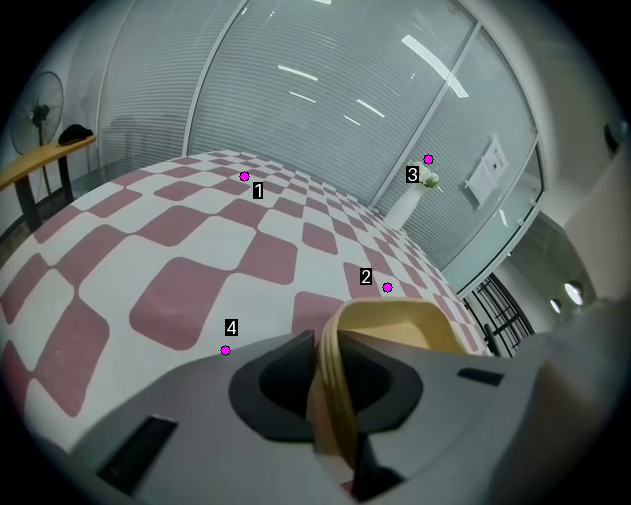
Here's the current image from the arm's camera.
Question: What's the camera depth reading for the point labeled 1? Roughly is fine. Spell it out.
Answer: thirty-five centimetres

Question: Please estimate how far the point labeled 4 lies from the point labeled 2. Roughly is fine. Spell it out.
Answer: twenty-five centimetres

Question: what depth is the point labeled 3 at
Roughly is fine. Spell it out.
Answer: sixty-three centimetres

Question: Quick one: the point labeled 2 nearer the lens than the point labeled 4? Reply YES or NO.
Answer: NO

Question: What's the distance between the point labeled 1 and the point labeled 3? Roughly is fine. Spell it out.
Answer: ninety-three centimetres

